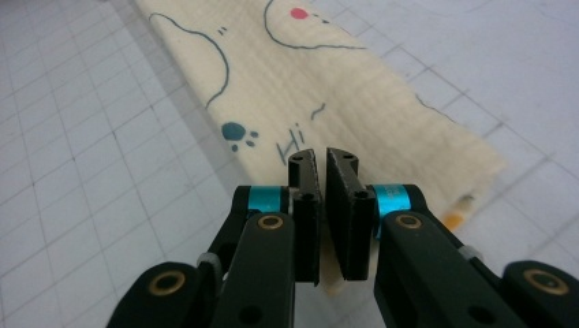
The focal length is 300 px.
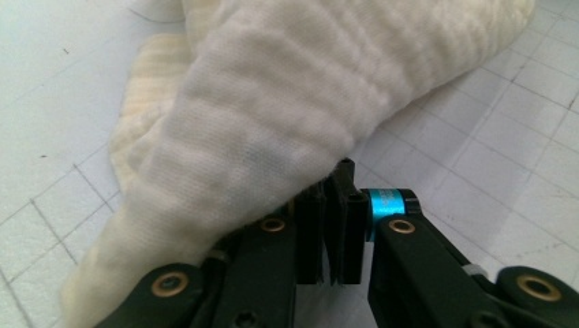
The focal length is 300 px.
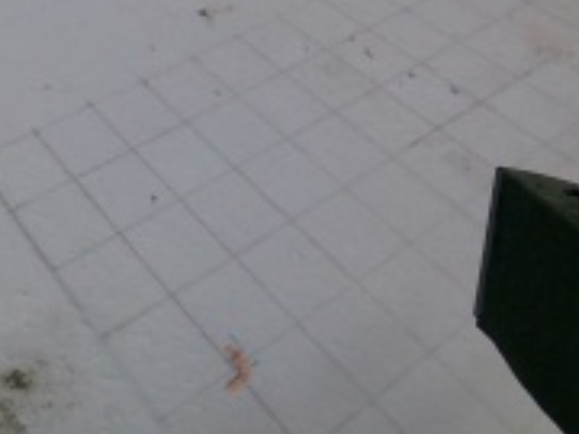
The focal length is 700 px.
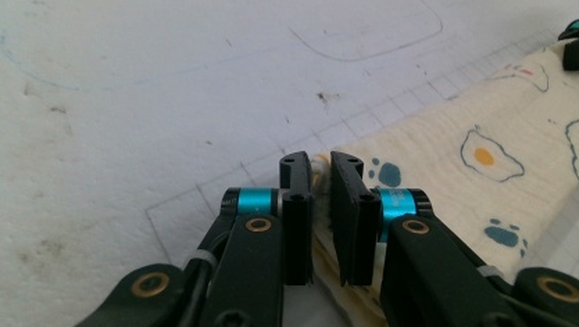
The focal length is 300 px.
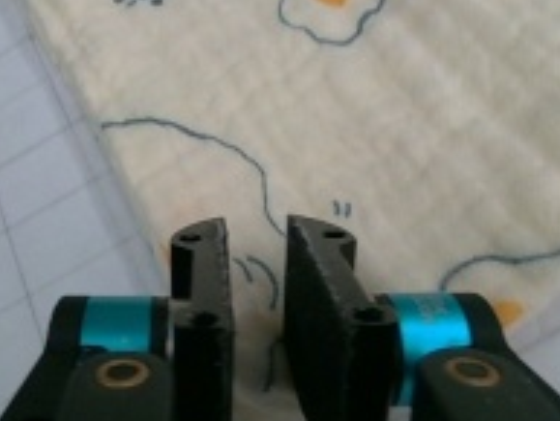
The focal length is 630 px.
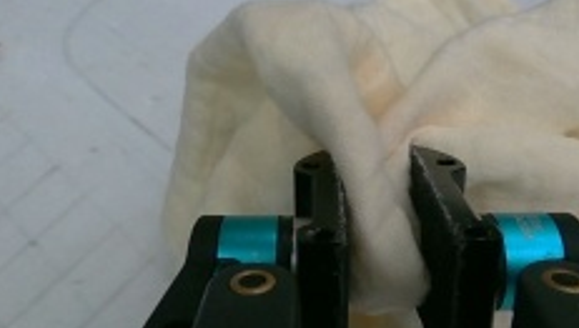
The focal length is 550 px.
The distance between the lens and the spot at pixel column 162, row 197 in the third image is 190 mm.
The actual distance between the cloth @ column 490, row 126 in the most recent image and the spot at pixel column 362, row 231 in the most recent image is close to 73 mm.
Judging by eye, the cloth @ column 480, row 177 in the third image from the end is 128 mm from the camera.
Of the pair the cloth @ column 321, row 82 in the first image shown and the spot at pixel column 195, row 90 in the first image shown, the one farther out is the spot at pixel column 195, row 90 in the first image shown.
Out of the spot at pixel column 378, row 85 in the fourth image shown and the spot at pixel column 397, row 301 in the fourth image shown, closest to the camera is the spot at pixel column 397, row 301 in the fourth image shown.
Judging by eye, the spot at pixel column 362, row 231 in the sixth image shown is 91 mm from the camera.
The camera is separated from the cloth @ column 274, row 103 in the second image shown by 70 mm.
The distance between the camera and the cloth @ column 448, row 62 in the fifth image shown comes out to 139 mm.
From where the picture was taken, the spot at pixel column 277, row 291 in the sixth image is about 67 mm away.
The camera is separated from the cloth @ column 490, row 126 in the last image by 146 mm.
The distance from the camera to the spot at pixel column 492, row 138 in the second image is 122 mm.
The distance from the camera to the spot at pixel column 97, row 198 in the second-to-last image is 139 mm.
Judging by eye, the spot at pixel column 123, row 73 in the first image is 176 mm from the camera.
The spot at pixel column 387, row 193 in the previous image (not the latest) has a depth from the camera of 126 mm.
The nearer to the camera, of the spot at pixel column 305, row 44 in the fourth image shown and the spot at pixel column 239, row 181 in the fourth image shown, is the spot at pixel column 239, row 181 in the fourth image shown.
